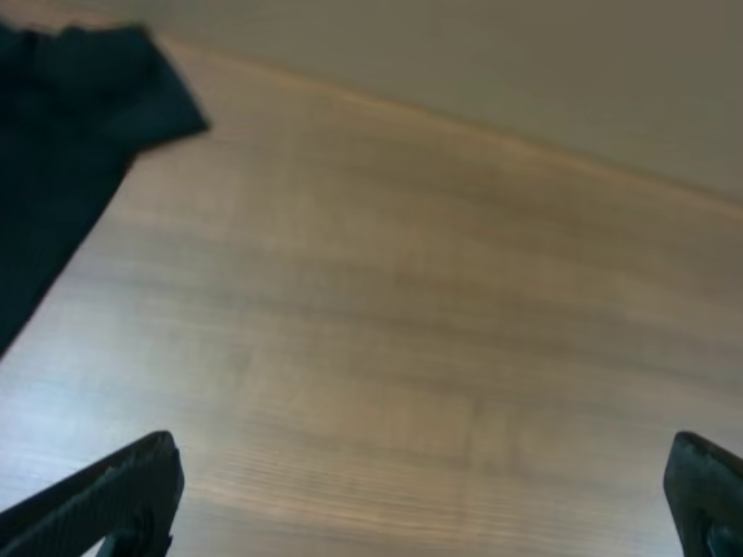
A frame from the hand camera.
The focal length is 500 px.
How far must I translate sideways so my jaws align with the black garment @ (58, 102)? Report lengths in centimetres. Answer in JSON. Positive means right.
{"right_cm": -28.0}
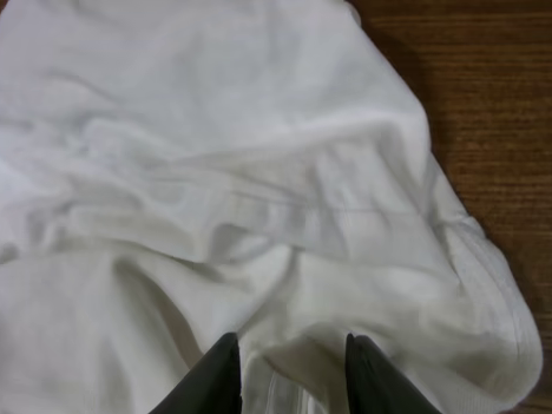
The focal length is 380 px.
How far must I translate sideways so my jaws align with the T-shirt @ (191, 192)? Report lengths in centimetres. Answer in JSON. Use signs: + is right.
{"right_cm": -3.9}
